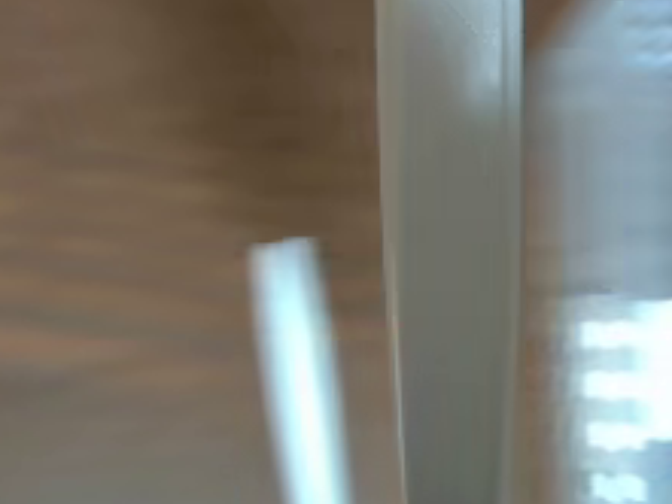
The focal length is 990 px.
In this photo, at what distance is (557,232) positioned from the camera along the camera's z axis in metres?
0.315

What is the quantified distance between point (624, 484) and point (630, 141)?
113mm

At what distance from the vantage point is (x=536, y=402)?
0.308 m

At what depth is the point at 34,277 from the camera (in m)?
0.295

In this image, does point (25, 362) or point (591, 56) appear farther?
point (591, 56)

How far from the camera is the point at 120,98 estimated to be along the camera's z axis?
30.4 centimetres

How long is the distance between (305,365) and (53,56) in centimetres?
11.8

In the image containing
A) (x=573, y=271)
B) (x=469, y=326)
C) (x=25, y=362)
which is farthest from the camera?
(x=573, y=271)

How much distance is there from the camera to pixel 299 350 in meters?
0.302

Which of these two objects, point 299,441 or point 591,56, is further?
point 591,56

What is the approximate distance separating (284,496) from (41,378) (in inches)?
3.09

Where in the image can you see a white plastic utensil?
(445,214)

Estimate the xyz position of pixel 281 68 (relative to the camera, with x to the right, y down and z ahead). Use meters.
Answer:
(-0.016, -0.056, 0.311)

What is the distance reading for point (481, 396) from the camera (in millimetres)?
79

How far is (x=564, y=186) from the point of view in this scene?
0.317 metres

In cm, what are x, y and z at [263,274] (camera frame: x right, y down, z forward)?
(-2.1, 0.7, 30.3)

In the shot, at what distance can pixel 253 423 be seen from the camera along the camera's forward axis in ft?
0.976

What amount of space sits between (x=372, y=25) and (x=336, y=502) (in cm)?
15.3
